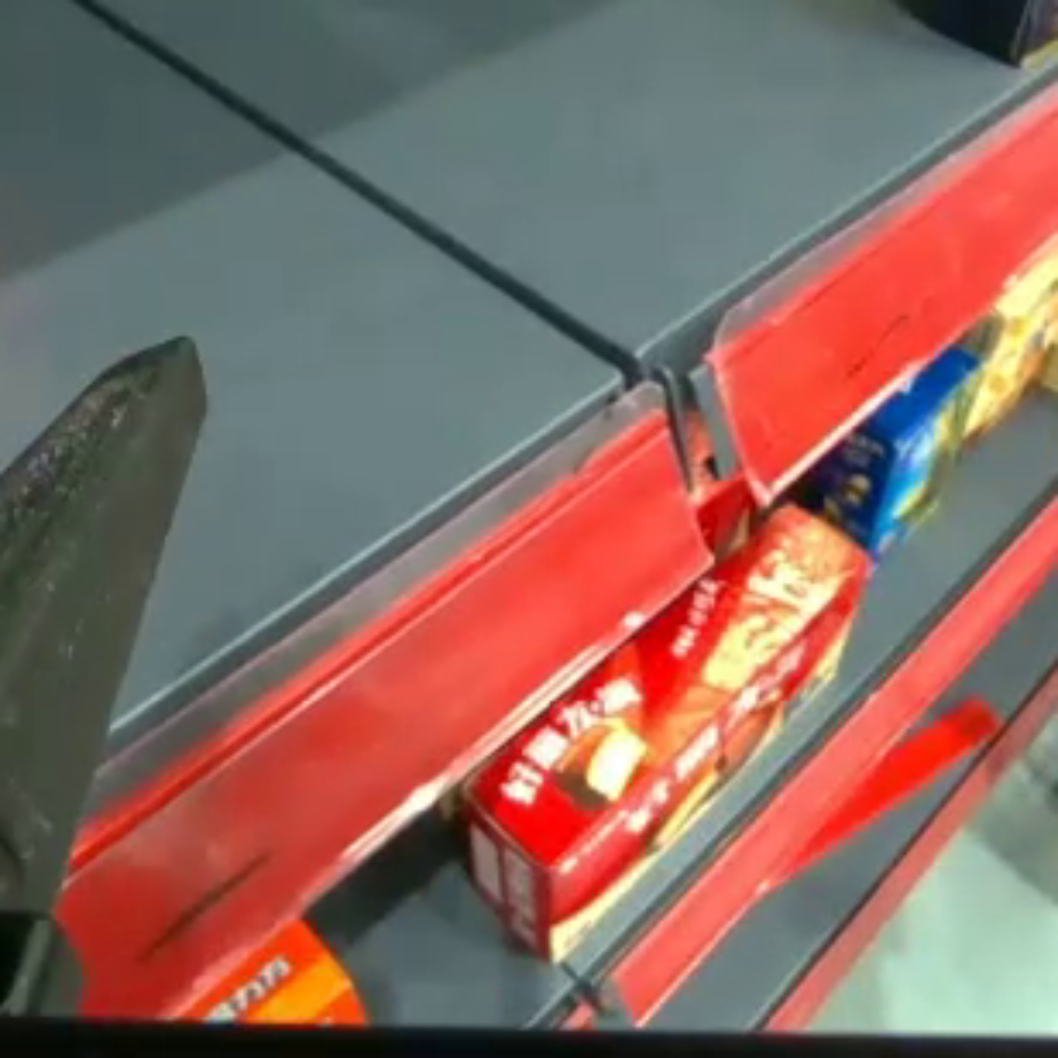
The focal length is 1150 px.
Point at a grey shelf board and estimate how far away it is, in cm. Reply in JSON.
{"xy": [623, 91], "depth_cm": 32.9}
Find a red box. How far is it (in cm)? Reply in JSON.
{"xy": [592, 788], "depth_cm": 51.5}
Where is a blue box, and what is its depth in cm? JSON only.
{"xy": [874, 486], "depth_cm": 66.9}
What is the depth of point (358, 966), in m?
0.575
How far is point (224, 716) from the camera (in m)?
0.193
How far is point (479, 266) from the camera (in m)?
0.275
